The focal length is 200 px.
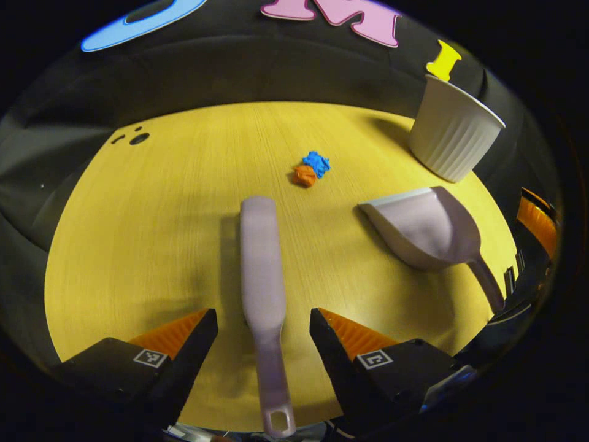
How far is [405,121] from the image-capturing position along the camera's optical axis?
1.782 ft

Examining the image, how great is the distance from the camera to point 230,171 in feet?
0.933

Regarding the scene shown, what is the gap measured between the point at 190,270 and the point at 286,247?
11.7 centimetres

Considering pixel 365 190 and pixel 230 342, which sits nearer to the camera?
pixel 230 342

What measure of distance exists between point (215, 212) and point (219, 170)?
9.1 centimetres

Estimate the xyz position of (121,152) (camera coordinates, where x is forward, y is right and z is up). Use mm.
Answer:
(284, -374, 182)

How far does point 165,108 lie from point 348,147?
47.3 cm

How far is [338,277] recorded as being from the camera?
8.62 inches

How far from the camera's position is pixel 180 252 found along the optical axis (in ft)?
0.658

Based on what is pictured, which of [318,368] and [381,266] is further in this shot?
[381,266]

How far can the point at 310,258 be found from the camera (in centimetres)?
22.7

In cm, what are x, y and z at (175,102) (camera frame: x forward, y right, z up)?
(35.1, -28.7, 35.7)

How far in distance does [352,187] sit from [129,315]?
1.229ft

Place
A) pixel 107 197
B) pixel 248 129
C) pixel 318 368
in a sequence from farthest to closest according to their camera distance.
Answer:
pixel 248 129 > pixel 107 197 > pixel 318 368

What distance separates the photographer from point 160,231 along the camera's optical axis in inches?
8.26

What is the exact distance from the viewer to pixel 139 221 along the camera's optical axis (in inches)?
8.30

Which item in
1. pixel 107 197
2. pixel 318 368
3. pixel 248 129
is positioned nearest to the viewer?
pixel 318 368

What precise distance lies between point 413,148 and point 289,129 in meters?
0.307

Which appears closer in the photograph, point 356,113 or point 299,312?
point 299,312

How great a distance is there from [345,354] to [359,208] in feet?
0.771

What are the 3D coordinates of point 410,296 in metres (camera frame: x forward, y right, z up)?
(0.215, 0.164, -0.112)

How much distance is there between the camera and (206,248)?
0.691ft

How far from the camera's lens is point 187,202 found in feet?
0.790
